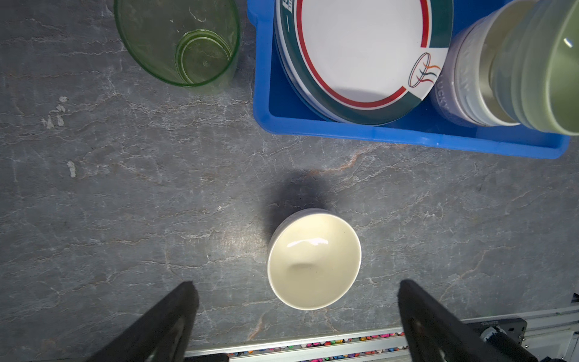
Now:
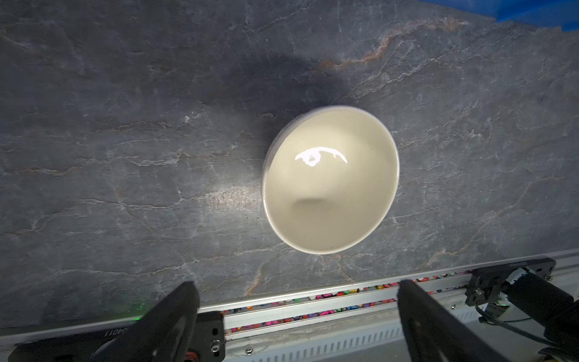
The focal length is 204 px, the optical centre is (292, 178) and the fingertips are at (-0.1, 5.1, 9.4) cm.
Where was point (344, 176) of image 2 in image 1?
[326, 248]
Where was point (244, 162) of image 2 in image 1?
[255, 235]
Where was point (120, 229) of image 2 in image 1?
[163, 283]
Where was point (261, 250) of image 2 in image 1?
[263, 302]
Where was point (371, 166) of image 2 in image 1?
[344, 243]
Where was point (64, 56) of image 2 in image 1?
[152, 173]
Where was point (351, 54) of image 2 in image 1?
[331, 165]
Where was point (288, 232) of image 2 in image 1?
[283, 291]
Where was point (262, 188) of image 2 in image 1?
[267, 255]
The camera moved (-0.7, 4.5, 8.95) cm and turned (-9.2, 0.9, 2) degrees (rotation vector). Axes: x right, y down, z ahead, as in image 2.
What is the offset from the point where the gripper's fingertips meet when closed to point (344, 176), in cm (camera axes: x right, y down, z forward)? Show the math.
Same point in image 1: (326, 248)
Lens distortion: small, but non-square pixels can throw off triangulation
Estimated depth ~ 22.1 cm
Right of the camera = (x - centre x) * depth / focal length = (344 - 292) * 22.1 / 204 = 5.6 cm
Down from the camera = (y - centre y) * depth / focal length = (176 - 178) * 22.1 / 204 = -0.2 cm
From the fingertips = (right, down, depth) - fingertips = (5.6, -0.2, 22.1) - (-0.1, 5.1, 9.4) = (5.7, -5.3, 12.7) cm
Between the fingers? no
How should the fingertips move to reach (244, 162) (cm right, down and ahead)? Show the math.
Same point in image 1: (255, 235)
Lens distortion: small, but non-square pixels can throw off triangulation
Estimated depth ~ 20.0 cm
Right of the camera ~ -4.8 cm
Down from the camera ~ -1.4 cm
From the fingertips = (right, down, depth) - fingertips = (-4.8, -1.4, 20.0) - (-0.1, 5.1, 9.4) = (-4.7, -6.5, 10.6) cm
Between the fingers? no
